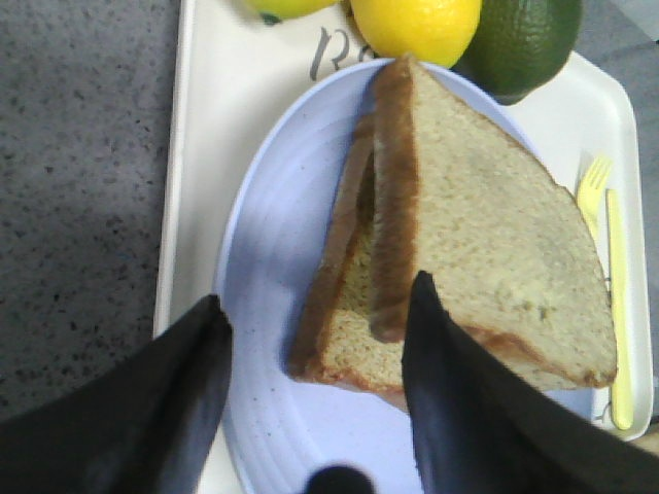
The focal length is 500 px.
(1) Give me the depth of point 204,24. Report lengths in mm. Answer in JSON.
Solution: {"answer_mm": 192}
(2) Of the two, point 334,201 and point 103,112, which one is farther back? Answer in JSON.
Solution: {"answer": "point 334,201"}
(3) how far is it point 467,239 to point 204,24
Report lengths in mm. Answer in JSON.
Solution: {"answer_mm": 126}
